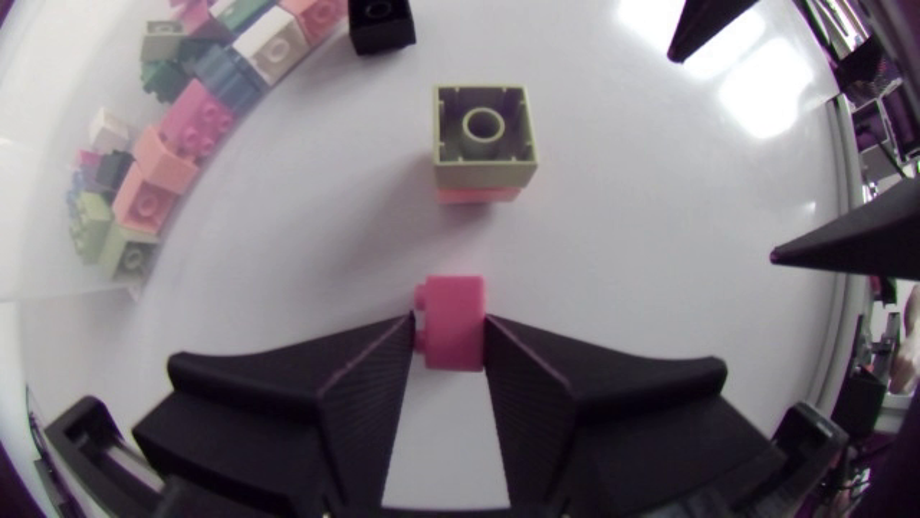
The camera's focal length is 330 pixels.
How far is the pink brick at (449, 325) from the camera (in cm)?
10.9
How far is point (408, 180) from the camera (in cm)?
14.2
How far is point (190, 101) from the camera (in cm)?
11.4
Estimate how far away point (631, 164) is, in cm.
14.2
